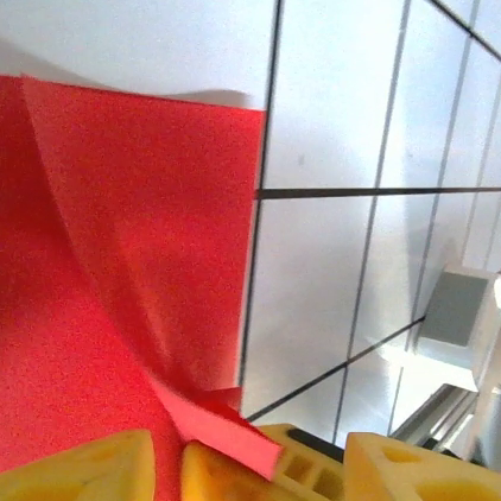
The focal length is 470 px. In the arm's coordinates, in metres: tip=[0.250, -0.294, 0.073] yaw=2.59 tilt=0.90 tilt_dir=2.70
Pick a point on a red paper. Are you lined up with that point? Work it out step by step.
Red paper: pixel (101, 258)
Spot straight below the gripper: (73, 355)
Gap right in the image ~ 0.012 m
Gap up in the image ~ 0.026 m
Image right, in the arm's axes = (cos(yaw), sin(yaw)) = (cos(2.59), sin(2.59)) = (-0.852, 0.524)
Image up, in the arm's axes = (-sin(yaw), cos(yaw)) = (-0.524, -0.852)
Move = gap right * image right + gap up * image up = 0.012 * (-0.852, 0.524) + 0.026 * (-0.524, -0.852) = (-0.024, -0.016) m
Target = tip + move = (0.250, -0.294) + (-0.024, -0.016) = (0.226, -0.310) m
Distance to move = sqrt((-0.024)**2 + (-0.016)**2) = 0.029 m
Lined up (within 0.02 m)? 0.029 >= 0.02, so no
